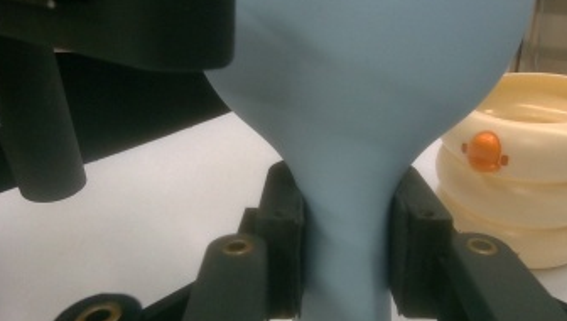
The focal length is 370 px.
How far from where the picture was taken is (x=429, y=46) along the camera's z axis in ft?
0.224

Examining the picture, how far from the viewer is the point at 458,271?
6.6 centimetres

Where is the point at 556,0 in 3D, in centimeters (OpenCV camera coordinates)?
(99.0, -58.0, 126.8)

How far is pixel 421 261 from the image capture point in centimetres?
7.4

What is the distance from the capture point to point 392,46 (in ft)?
0.224

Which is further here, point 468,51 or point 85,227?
point 85,227

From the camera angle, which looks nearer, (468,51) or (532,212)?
(468,51)

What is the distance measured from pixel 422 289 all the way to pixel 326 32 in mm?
56

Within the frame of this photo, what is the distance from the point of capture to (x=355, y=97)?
73mm

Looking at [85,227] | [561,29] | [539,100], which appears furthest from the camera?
[561,29]

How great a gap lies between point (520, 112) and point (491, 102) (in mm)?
20

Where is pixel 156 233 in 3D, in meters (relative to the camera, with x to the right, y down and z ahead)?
(-0.107, 0.062, 0.316)

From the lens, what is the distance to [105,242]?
0.316 metres

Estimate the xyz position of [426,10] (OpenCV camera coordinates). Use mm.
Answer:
(26, -27, 66)

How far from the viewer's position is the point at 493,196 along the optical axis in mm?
199

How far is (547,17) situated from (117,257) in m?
1.638

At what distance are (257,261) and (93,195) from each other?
0.371 metres

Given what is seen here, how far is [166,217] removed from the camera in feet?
1.095

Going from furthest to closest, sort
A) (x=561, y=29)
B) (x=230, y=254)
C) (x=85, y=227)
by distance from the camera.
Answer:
(x=561, y=29), (x=85, y=227), (x=230, y=254)

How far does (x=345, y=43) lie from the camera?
0.226 feet

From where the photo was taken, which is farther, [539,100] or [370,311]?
[539,100]

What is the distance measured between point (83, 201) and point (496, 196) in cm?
36.8

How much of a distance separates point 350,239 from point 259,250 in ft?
0.078
